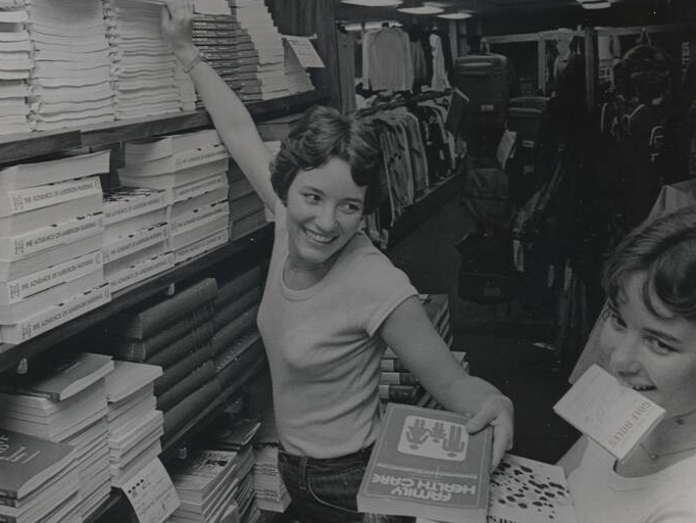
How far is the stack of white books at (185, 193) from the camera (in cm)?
201.0
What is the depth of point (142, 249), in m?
1.790
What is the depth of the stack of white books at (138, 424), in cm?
176.1
